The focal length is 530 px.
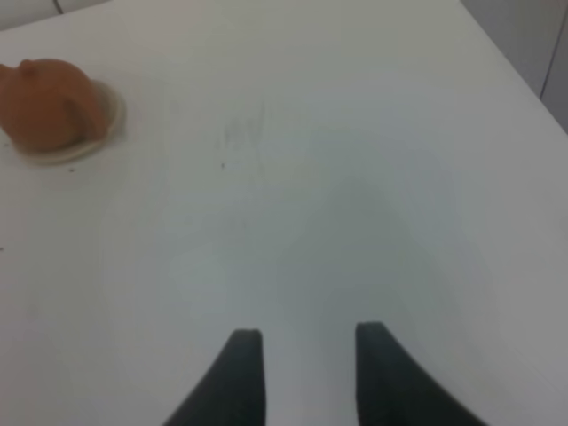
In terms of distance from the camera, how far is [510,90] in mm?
482

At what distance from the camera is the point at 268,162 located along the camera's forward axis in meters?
0.475

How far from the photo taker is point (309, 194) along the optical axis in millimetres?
445

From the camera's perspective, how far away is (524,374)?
33.5 centimetres

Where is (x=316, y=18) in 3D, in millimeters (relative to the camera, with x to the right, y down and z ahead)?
(38, -220, 596)

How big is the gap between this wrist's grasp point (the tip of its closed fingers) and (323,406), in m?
0.239

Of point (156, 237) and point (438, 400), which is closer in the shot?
point (438, 400)

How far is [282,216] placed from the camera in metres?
0.436

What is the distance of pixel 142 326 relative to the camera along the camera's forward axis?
39.5 cm

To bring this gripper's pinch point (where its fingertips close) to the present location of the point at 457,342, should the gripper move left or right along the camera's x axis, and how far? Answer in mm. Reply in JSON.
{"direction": "right", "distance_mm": 110}

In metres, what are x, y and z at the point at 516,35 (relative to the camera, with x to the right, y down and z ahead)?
(0.478, -0.370, 1.101)

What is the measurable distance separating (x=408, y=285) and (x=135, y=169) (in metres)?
0.269

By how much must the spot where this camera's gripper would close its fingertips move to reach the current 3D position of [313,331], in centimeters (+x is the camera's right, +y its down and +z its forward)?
(1.7, 4.9, 25.2)

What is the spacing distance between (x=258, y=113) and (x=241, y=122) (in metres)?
0.020

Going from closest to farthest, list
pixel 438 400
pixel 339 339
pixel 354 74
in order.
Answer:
pixel 438 400
pixel 339 339
pixel 354 74

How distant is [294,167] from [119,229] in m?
0.158

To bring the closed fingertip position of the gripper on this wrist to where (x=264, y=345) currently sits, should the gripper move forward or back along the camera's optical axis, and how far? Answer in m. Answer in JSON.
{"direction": "forward", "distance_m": 0.252}

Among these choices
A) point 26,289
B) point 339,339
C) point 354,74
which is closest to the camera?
point 339,339

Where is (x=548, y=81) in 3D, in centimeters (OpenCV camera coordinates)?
(60.2, -30.5, 122.0)

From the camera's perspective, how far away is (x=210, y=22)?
0.623m

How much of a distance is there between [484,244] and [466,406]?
122 mm

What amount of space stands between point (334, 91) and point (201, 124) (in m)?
0.132

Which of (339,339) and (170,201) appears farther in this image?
(170,201)

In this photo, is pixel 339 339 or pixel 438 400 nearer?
pixel 438 400

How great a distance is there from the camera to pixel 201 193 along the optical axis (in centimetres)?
46.4

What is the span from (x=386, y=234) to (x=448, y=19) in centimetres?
27.6

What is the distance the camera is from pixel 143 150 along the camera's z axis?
510mm
